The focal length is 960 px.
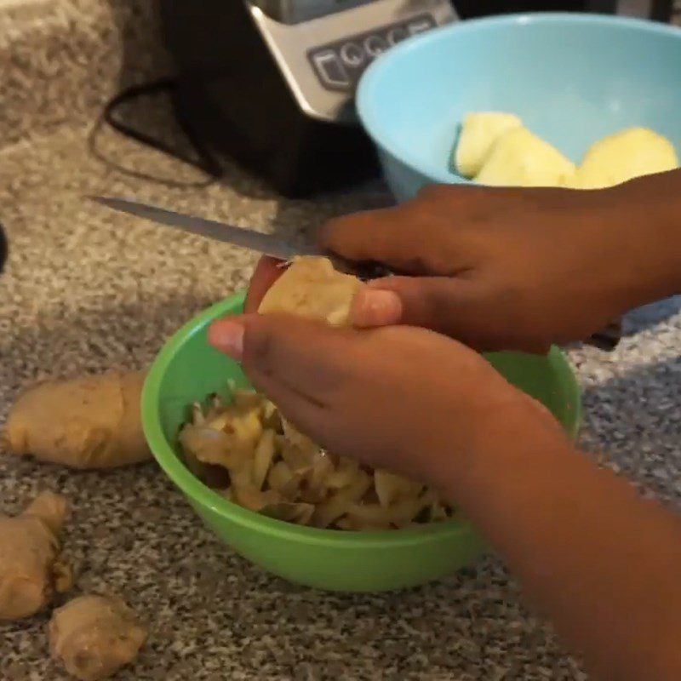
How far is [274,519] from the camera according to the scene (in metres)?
0.45

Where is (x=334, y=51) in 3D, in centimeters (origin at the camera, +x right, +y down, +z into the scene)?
(0, -23, 75)

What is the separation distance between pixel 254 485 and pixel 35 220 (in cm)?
39

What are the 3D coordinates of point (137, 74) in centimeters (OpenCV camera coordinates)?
(-19, -25, 90)

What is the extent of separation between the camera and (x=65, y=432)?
56 cm

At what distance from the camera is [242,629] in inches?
19.4

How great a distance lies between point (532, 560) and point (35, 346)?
44 cm

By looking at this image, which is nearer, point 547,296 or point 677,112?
point 547,296

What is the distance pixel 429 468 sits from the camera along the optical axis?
382 millimetres

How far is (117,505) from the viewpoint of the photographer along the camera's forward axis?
564mm

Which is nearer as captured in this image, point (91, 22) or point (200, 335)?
point (200, 335)

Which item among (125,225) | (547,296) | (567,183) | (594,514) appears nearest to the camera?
(594,514)

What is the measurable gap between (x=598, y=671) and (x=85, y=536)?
0.31 metres

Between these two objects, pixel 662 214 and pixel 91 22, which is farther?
pixel 91 22

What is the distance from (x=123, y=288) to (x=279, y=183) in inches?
6.7

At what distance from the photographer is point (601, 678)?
0.33m

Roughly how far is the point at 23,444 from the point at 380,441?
27 centimetres

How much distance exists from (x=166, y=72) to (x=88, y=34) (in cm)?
9

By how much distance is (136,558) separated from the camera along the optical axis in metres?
0.53

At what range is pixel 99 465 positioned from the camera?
0.57 meters

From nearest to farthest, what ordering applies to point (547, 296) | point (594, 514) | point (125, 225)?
1. point (594, 514)
2. point (547, 296)
3. point (125, 225)

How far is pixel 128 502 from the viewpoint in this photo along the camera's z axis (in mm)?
566

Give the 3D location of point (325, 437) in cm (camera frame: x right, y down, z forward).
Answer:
(-1, 4, 41)
